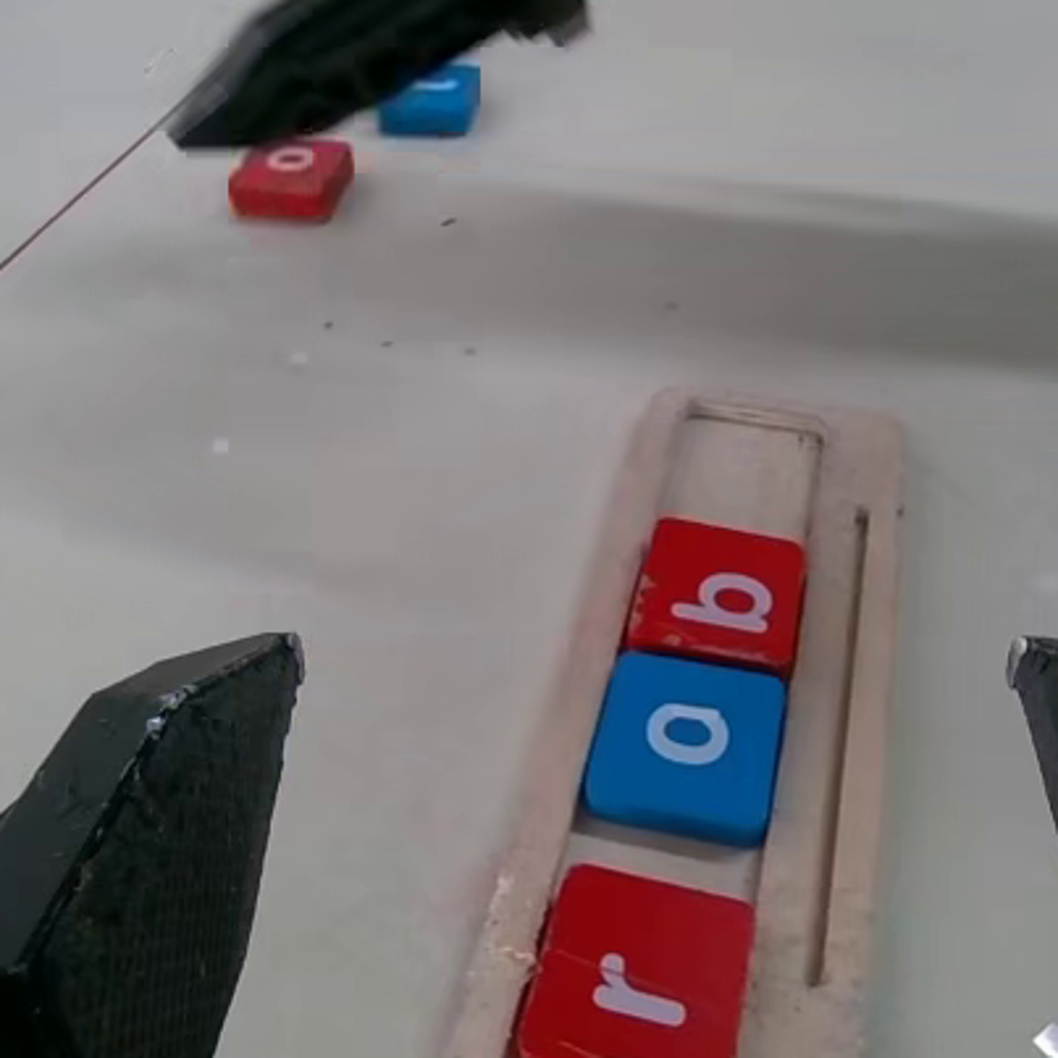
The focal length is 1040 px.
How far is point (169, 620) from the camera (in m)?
0.20
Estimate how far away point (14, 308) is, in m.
0.27
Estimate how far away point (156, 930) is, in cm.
7.0
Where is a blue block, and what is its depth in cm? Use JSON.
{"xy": [683, 757], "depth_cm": 18.0}
